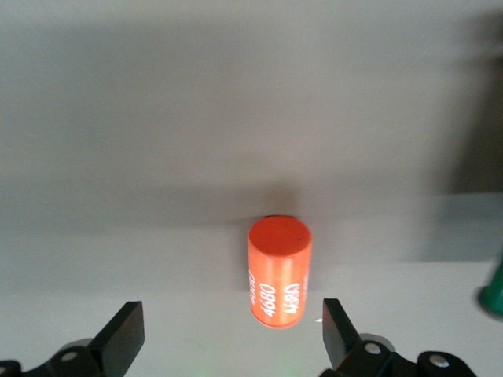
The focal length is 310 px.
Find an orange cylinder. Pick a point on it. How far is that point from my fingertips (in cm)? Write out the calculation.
Where the fingertips would meet: at (234, 307), depth ≈ 16.4 cm
Orange cylinder: at (280, 239), depth ≈ 21.8 cm
Ahead = object depth − fingertip depth = 21.8 − 16.4 = 5.4 cm
Right of the fingertips ≈ 2.9 cm
Down from the fingertips ≈ -2.8 cm
Distance = √(ahead² + right² + down²) = √(5.4² + 2.9² + (-2.8)²) = 6.7 cm
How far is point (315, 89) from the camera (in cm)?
18.6
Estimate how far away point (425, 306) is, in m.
0.298
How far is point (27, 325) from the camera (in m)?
0.326
